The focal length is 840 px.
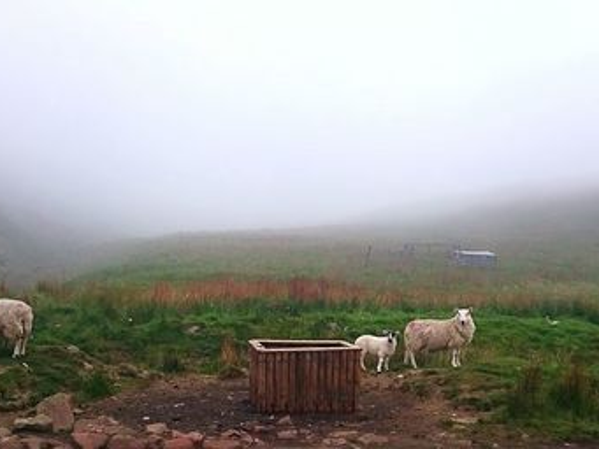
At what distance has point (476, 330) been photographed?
26.6 metres

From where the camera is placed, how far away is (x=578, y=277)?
173ft

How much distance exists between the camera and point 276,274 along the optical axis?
167 ft

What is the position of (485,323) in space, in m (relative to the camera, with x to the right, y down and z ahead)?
(6.12, 3.27, 27.74)

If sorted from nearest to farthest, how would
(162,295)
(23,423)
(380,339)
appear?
(23,423), (380,339), (162,295)

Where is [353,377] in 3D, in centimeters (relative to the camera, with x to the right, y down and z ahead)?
(116, 328, 1792)

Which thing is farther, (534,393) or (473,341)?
(473,341)

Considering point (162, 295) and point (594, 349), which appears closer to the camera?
point (594, 349)

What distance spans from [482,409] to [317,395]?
11.3 feet

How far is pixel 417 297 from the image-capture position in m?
34.0

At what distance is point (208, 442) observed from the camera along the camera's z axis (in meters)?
14.6

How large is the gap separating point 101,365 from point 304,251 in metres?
52.5

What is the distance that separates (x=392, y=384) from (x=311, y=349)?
11.6ft

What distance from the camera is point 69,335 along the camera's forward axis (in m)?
23.8

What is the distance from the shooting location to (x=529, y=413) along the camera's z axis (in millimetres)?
16986

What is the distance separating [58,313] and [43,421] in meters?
11.8

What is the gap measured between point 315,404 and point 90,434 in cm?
497

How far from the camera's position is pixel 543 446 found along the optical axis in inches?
603

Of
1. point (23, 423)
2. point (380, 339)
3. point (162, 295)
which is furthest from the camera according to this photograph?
point (162, 295)

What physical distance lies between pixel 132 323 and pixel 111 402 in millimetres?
7397

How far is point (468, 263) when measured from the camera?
5875cm

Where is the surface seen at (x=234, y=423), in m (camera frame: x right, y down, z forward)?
(-1.30, 3.97, 16.70)

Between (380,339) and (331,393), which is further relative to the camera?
(380,339)
